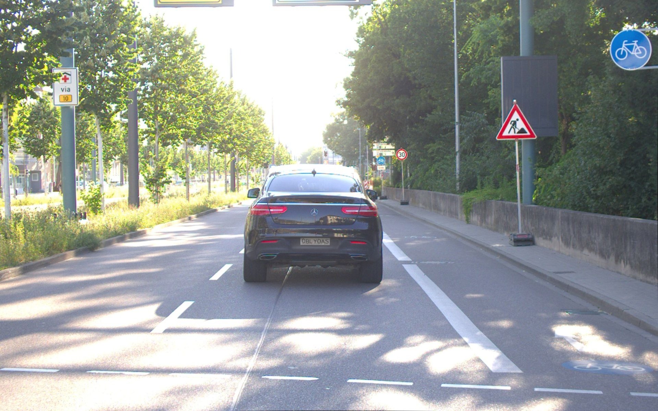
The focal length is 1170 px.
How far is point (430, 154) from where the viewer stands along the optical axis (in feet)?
204

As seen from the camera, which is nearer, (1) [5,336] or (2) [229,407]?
(2) [229,407]

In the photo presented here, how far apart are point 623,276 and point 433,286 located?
9.33ft

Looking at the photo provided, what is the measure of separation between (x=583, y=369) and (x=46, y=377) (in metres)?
4.44

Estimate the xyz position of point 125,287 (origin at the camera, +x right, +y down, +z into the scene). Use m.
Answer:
(-2.85, 1.22, 16.63)

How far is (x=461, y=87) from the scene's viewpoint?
4897 centimetres

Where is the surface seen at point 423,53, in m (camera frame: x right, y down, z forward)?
(4.27, -6.46, 51.81)

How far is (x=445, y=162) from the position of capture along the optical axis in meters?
56.8

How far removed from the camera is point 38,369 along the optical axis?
9.62 meters

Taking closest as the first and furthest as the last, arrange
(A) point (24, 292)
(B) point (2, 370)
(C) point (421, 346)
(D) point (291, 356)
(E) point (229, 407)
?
1. (E) point (229, 407)
2. (B) point (2, 370)
3. (D) point (291, 356)
4. (C) point (421, 346)
5. (A) point (24, 292)

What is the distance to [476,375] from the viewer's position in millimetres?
9561

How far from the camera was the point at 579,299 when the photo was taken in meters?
15.6

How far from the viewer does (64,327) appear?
12335 mm

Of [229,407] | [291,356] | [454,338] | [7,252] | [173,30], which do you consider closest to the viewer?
[229,407]

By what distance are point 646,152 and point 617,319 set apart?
32.0 feet

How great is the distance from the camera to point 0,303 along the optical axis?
1454 cm

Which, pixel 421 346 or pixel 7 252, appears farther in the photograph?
pixel 7 252

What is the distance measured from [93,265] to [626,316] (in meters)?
10.1

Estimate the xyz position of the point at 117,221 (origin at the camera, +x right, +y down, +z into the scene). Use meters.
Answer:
(-5.48, 0.51, 30.73)

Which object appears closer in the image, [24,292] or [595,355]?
[595,355]

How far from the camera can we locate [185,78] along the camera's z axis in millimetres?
42963

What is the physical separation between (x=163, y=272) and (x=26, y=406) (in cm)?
1116

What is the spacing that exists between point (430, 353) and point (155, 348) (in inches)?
101
